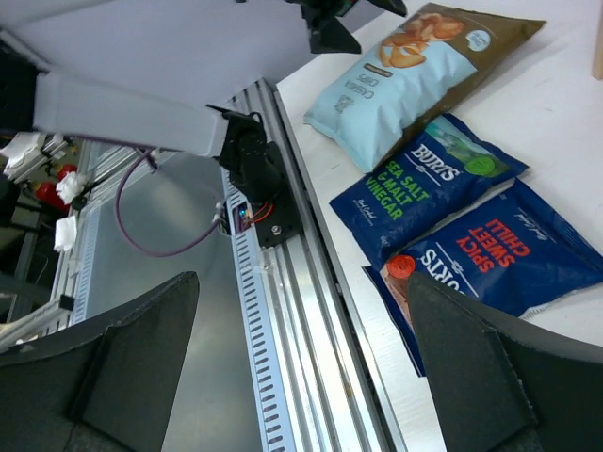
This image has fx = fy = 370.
Give an estimate of the distance between the metal rail @ [292, 311] and the cassava bag @ [405, 80]. [inches] No need to be exact.
Answer: 12 inches
Camera-to-metal rail @ [292, 311] range? [inches] No need to be exact.
Answer: 18 inches
What's the 3D distance the spot at [312, 417] to the spot at [256, 75]? [inches] No need to be exact.
Answer: 26 inches
Need the farther of the cassava bag @ [405, 80] and the spot at [254, 68] from the camera.
Answer: the spot at [254, 68]
